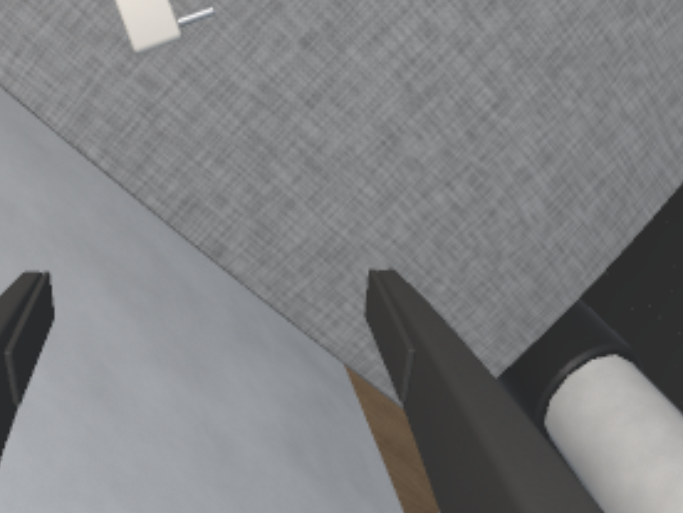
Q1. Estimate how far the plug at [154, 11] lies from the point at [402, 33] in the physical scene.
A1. 0.124 metres or so.

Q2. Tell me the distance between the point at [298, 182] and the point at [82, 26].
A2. ~0.135 metres

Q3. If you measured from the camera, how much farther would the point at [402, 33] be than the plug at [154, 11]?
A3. Something like 0.047 metres.

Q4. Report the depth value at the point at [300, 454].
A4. The point at [300, 454] sits about 0.381 metres away.

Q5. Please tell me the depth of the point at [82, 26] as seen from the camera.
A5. I'd say 0.288 metres.

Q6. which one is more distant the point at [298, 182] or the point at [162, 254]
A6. I think the point at [162, 254].

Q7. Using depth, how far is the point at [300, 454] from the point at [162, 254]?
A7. Estimated: 0.166 metres.

